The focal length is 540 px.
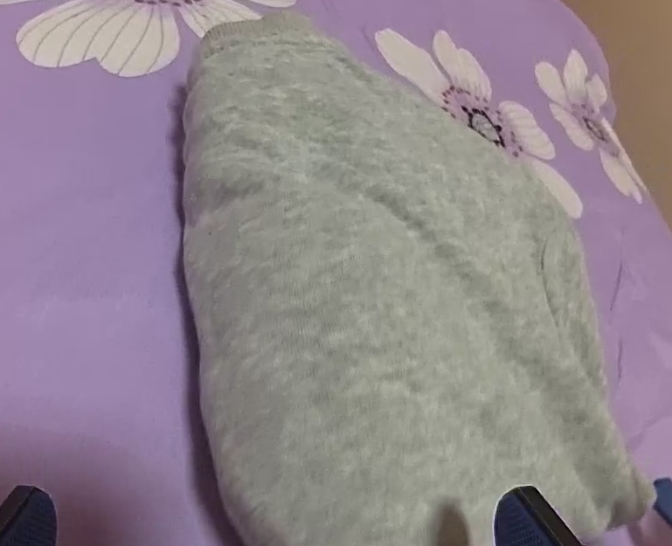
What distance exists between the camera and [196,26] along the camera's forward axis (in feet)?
0.998

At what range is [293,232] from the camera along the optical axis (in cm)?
16.7

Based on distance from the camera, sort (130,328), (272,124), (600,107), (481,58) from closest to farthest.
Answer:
(130,328) → (272,124) → (481,58) → (600,107)

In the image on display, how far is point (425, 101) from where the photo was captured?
26.0 centimetres

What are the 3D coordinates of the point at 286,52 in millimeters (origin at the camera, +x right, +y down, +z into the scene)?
(-20, -97, 222)

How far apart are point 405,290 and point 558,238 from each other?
0.162 meters

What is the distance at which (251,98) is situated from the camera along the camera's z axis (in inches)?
7.97

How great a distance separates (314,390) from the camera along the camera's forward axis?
134mm

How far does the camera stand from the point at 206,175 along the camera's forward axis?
0.624 ft

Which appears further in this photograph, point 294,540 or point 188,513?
point 188,513

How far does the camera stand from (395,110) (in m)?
0.237

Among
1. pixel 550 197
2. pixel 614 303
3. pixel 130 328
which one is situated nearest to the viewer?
pixel 130 328

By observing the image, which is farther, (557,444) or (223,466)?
(557,444)

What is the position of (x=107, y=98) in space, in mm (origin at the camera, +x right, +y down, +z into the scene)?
(-104, -85, 229)

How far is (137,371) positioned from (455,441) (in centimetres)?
9.9

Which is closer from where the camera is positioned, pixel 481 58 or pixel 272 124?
pixel 272 124

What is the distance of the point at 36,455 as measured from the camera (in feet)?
0.418

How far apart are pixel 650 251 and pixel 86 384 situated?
576mm

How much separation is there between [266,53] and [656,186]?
1100mm

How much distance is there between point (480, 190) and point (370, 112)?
0.063 m

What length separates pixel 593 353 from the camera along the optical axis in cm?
24.8

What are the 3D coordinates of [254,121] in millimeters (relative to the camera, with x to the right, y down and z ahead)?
(-30, -58, 198)

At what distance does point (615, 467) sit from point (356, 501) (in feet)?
0.441
